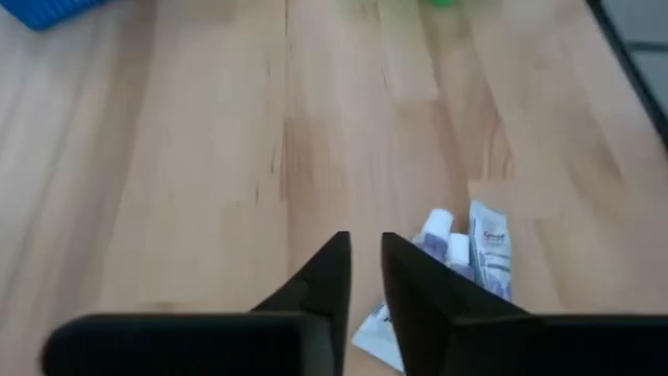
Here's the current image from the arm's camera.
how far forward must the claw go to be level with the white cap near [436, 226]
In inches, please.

Moving straight along its axis, the tool tip reaches the level of the white cap near [436, 226] after 4.0 inches.

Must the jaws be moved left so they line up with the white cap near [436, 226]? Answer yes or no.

no

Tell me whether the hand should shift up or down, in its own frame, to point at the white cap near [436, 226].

In the gripper's own frame, pointing straight at the white cap near [436, 226] requires the gripper to move down.

